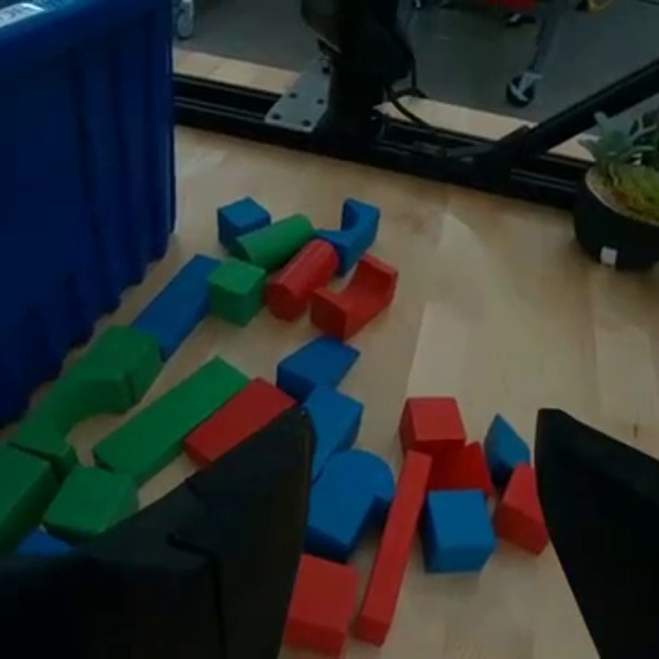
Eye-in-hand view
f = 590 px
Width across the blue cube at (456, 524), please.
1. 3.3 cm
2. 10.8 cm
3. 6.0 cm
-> 1
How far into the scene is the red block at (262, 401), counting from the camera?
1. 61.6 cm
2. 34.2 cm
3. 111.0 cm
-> 2
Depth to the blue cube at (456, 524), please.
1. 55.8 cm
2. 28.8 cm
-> 2
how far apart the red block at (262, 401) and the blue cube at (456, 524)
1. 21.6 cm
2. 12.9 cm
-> 2
